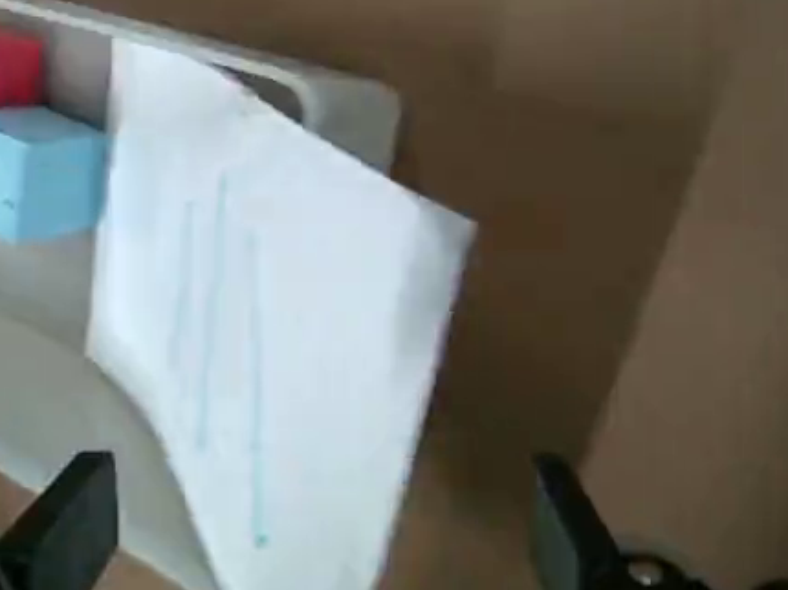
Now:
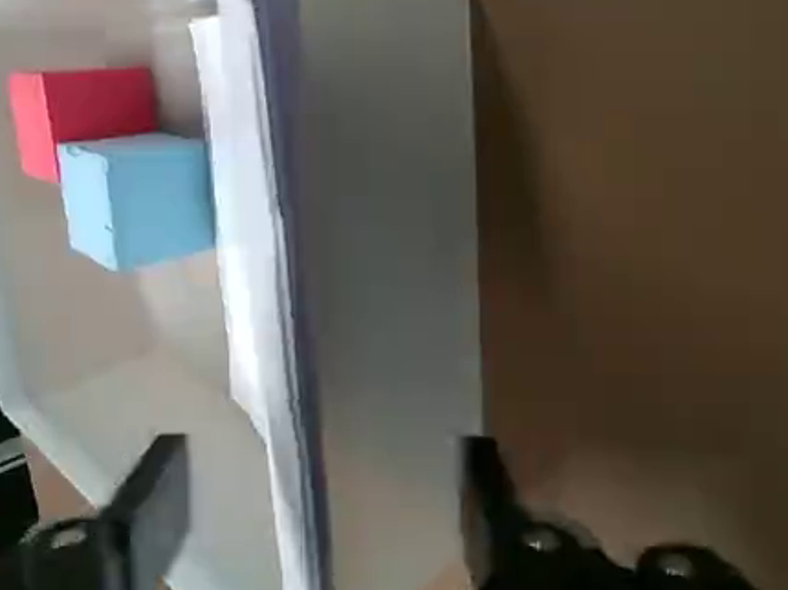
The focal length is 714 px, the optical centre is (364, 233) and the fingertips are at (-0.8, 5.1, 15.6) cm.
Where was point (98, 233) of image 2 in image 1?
out of view
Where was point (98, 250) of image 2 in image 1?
out of view
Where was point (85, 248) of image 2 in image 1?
out of view
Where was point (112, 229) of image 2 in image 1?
[15, 208]
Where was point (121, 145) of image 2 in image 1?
[25, 125]
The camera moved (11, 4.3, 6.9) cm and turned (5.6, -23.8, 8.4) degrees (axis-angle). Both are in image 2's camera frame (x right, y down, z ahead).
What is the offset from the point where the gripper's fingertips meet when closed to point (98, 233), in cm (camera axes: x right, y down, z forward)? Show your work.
Match in image 1: out of view, so can't triangulate
Estimated depth ≈ 36.5 cm
Right of the camera = (x - centre x) · depth / focal length = (98 - 364) · 36.5 / 714 = -13.6 cm
Down from the camera = (y - centre y) · depth / focal length = (233 - 233) · 36.5 / 714 = 0.0 cm
Offset = (right, down, depth) - fingertips = (-13.6, 0.0, 36.5) - (-0.8, 5.1, 15.6) = (-12.8, -5.1, 20.9) cm
Between the fingers? no
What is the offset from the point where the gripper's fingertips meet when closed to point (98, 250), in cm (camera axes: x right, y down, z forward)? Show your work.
Match in image 1: out of view, so can't triangulate
Estimated depth ≈ 37.0 cm
Right of the camera = (x - centre x) · depth / focal length = (98 - 364) · 37.0 / 714 = -13.8 cm
Down from the camera = (y - centre y) · depth / focal length = (250 - 233) · 37.0 / 714 = 0.9 cm
Offset = (right, down, depth) - fingertips = (-13.8, 0.9, 37.0) - (-0.8, 5.1, 15.6) = (-13.0, -4.2, 21.4) cm
Between the fingers? no
